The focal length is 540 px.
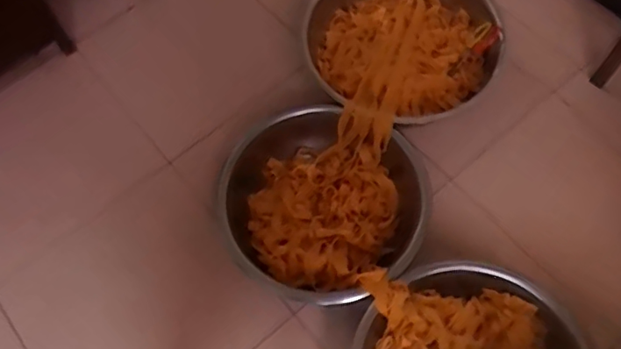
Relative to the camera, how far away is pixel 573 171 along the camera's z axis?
146.8cm

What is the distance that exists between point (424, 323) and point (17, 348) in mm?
1269

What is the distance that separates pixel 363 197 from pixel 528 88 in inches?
21.25

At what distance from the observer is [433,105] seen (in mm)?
1533

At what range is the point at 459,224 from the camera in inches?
60.09

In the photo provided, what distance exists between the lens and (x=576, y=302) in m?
1.47

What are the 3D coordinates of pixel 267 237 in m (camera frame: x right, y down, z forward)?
(-0.112, 0.166, 1.438)

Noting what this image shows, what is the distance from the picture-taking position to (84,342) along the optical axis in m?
1.71

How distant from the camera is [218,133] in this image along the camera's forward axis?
162.3 cm

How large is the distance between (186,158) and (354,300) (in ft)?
2.23

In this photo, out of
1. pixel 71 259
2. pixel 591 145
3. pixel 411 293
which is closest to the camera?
pixel 411 293

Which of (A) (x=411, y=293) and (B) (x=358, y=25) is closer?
(A) (x=411, y=293)

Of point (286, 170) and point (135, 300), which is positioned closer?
point (286, 170)

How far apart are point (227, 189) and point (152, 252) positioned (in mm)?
384

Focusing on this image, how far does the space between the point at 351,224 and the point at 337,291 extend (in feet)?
0.61

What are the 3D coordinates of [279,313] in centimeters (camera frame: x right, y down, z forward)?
(-8.0, 35.9, 140.6)

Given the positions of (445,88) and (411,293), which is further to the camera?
(445,88)

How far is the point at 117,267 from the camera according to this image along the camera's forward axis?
166.8cm

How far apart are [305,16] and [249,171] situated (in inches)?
19.60

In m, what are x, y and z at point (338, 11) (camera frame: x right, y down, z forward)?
(0.084, -0.496, 1.660)

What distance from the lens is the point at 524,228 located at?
1502mm

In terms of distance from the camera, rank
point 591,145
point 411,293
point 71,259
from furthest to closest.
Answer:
point 71,259
point 591,145
point 411,293

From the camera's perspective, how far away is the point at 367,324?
1.26 meters
